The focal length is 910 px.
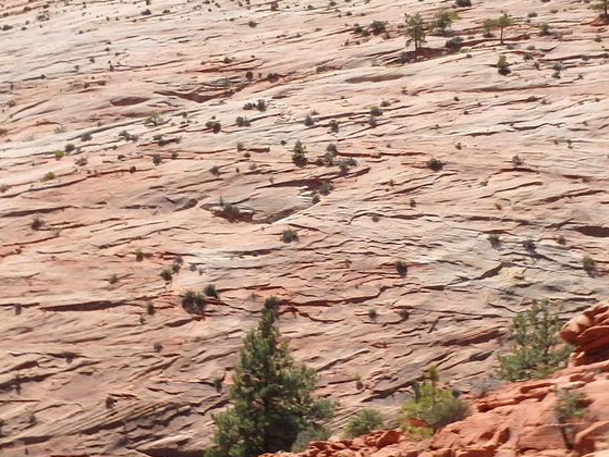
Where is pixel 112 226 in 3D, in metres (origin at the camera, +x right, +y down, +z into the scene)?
(-8.77, -0.07, 41.99)

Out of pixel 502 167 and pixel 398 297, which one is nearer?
pixel 398 297

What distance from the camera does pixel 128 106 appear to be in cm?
5504

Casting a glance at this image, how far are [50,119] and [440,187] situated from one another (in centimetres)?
2649

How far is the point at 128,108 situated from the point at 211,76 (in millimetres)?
5952

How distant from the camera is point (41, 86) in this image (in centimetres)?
5989

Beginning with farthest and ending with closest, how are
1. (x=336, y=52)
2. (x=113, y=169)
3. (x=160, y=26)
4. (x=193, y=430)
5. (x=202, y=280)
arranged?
1. (x=160, y=26)
2. (x=336, y=52)
3. (x=113, y=169)
4. (x=202, y=280)
5. (x=193, y=430)

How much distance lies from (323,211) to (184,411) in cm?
1199

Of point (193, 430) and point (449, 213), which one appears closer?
point (193, 430)

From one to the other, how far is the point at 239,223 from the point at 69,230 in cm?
808

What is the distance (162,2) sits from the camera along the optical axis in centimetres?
7351

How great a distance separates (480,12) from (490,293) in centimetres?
2960

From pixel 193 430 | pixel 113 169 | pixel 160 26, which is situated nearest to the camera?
pixel 193 430

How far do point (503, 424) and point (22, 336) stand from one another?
93.0ft

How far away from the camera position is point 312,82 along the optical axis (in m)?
53.2

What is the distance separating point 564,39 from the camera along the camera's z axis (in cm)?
5245

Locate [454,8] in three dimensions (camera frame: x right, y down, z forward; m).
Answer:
(9.87, -14.47, 59.82)

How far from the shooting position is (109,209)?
43351 millimetres

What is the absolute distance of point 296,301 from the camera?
3566 cm

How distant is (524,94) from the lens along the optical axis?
46726mm

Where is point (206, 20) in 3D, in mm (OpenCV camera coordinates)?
(-7123, -15171, 66664)

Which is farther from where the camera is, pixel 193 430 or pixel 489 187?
pixel 489 187

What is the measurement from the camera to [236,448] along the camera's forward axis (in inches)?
1059
